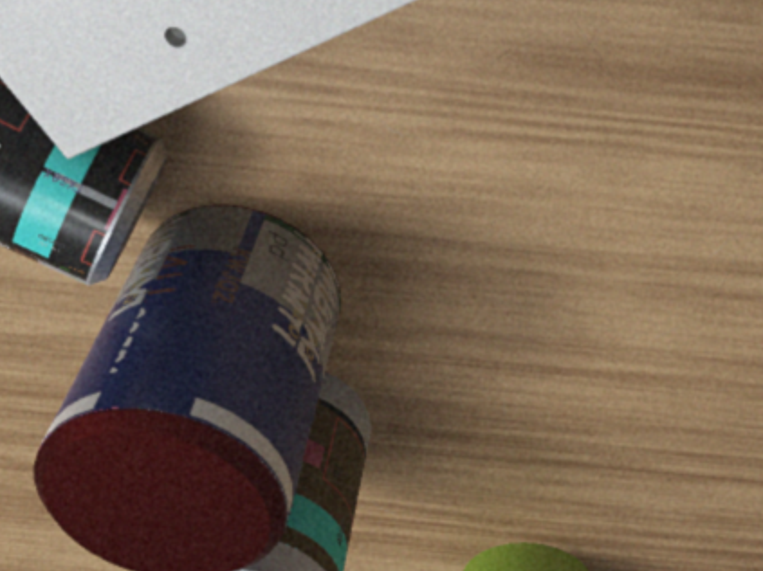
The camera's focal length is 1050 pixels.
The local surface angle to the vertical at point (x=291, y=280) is 0 deg.
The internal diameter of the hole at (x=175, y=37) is 0.6 cm.
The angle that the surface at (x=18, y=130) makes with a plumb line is 33 deg.
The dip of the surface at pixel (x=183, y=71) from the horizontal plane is 0 deg.
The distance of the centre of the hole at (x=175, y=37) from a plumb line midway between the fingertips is 10.7 cm.
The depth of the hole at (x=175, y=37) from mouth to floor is 0.5 cm.
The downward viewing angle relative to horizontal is 52 deg.
